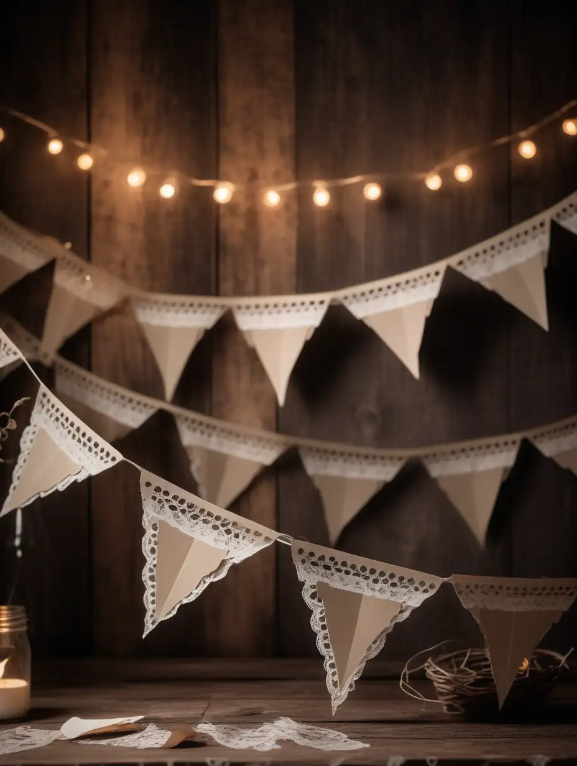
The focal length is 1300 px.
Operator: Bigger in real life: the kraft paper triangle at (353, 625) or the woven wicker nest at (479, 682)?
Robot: the woven wicker nest
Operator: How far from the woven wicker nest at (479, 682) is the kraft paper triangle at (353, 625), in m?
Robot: roughly 0.21 m
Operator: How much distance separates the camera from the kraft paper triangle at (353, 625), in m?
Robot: roughly 1.39 m
